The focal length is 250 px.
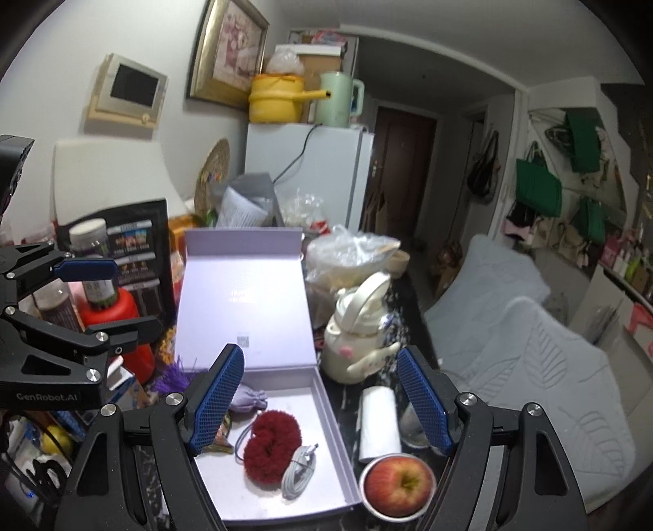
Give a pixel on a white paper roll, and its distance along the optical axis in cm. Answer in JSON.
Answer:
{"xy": [378, 423], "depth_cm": 31.9}

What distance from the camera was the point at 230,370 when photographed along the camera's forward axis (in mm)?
100

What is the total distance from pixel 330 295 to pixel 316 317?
0.205 feet

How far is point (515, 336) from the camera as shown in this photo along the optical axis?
14.63 inches

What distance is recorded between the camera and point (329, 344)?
387mm

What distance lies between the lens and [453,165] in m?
2.70

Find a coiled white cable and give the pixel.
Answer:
[300, 470]

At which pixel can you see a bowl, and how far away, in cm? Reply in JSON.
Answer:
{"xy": [398, 484], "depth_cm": 19.4}

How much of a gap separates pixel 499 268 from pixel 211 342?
2.735 ft

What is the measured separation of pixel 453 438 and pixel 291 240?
0.44m

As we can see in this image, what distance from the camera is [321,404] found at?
33.6 centimetres

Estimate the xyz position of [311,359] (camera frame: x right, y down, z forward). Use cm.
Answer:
(-1.6, 12.5, 37.7)

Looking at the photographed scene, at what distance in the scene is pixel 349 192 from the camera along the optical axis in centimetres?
95.7

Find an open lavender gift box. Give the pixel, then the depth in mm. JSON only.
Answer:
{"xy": [327, 413], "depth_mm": 315}

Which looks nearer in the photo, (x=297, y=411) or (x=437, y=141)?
(x=297, y=411)

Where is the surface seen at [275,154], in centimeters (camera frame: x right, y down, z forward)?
(-18.1, -49.6, 90.2)

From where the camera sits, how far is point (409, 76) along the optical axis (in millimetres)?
1734

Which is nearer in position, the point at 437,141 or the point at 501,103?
the point at 501,103

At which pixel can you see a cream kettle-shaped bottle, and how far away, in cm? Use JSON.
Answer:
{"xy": [359, 327], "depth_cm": 35.1}

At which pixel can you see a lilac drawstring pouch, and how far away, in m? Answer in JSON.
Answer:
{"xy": [248, 399], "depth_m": 0.318}

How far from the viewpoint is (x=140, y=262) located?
348 mm

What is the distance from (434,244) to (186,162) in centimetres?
318.9

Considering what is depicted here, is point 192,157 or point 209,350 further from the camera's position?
point 192,157
